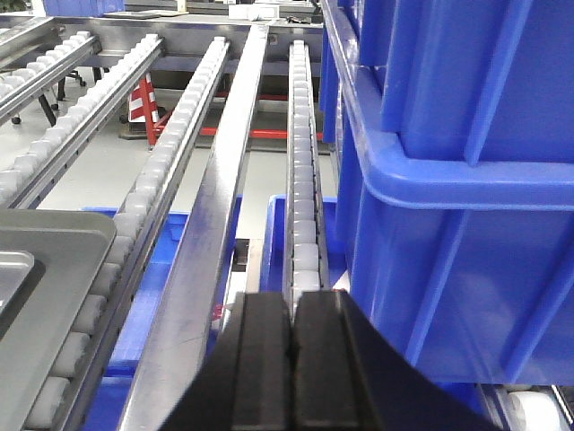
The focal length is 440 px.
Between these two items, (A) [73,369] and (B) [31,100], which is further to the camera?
(B) [31,100]

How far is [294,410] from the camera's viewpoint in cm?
7.3

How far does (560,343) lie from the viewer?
26.1cm

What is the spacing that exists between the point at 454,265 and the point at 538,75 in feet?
0.311

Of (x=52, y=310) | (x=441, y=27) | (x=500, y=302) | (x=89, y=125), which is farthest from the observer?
(x=89, y=125)

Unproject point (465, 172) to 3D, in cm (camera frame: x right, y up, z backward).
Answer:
(7.4, 1.1, -18.5)

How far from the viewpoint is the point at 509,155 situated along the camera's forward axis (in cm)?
19.3

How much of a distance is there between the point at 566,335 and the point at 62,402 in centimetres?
30.7

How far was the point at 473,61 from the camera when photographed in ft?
0.577

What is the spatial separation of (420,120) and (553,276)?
0.364 feet

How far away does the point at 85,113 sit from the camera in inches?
25.53

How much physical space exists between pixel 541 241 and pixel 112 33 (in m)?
0.981

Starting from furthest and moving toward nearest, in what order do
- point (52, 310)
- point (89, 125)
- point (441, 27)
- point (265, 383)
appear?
point (89, 125), point (52, 310), point (441, 27), point (265, 383)

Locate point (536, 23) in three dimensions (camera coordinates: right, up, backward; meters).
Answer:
(0.093, 0.065, -0.165)

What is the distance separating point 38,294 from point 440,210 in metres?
0.298

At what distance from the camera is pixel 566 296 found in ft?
0.779

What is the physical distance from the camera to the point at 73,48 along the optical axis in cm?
87.7

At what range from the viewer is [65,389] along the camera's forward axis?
0.285 m

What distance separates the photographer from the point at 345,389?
0.248ft

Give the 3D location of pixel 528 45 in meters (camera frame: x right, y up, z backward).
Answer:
(0.092, 0.059, -0.170)

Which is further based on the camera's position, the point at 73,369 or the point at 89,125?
the point at 89,125

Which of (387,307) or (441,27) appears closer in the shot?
(441,27)

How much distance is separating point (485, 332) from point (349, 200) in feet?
0.591
